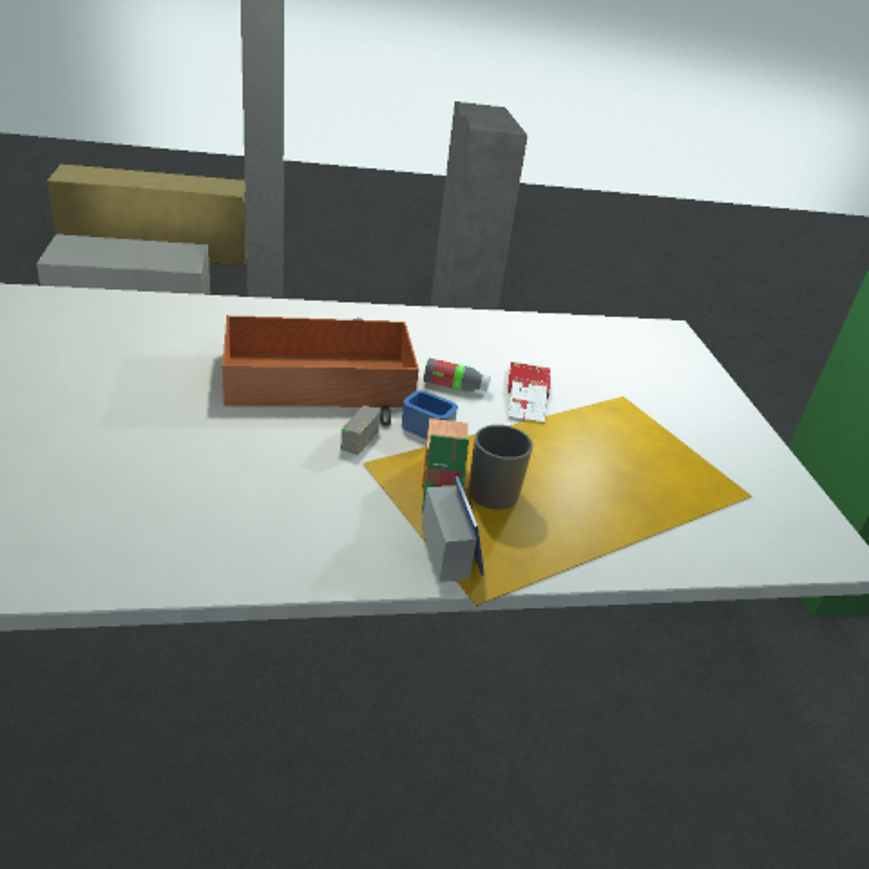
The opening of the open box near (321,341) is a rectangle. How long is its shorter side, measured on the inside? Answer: around 16.3 cm
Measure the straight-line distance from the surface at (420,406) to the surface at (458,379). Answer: around 10.7 cm
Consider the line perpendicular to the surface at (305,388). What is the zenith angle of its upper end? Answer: around 90°
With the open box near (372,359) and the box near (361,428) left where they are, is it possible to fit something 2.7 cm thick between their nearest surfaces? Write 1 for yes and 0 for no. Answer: 1
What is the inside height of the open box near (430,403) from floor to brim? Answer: around 4.1 cm
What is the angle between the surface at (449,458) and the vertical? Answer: around 31°
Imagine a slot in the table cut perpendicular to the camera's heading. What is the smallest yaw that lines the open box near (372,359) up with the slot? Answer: around 9°
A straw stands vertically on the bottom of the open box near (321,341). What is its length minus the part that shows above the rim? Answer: around 7.3 cm
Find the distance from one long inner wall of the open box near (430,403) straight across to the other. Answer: around 4.3 cm
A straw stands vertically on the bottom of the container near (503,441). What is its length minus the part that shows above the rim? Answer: around 9.5 cm
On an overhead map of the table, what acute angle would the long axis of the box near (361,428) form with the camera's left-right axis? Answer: around 69°
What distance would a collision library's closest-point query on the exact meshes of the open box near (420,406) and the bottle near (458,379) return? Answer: around 8.8 cm
